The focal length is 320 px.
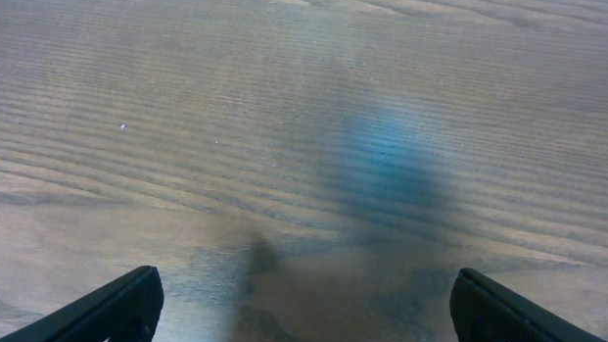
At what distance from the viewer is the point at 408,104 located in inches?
8.35

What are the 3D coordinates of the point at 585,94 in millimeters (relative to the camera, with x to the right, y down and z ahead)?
(193, -52, 216)

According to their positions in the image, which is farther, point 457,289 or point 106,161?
point 106,161

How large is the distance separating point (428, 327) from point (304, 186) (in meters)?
0.097

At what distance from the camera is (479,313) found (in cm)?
8.1

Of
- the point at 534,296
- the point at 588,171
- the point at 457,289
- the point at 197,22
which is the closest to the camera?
the point at 457,289

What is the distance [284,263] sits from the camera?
16.8 centimetres

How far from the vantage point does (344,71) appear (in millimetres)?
224

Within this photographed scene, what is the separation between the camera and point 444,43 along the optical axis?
0.773 ft

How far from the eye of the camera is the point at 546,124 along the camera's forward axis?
20.5cm

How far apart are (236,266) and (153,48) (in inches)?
6.80

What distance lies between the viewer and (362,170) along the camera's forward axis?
191mm

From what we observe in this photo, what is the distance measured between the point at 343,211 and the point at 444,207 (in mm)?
58

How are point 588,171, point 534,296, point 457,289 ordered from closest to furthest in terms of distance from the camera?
point 457,289
point 534,296
point 588,171

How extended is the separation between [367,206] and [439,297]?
5.9 centimetres

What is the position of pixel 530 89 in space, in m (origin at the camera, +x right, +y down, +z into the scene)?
(0.156, -0.056, 0.218)

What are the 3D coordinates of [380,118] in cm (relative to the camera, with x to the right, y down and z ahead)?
(5.0, -3.4, 20.7)

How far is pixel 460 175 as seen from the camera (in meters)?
0.190

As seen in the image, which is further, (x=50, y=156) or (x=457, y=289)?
(x=50, y=156)

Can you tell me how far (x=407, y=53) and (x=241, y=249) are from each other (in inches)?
7.04

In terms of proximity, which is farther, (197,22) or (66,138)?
(197,22)

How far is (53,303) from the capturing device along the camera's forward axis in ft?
0.522

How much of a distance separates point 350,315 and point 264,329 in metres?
0.043
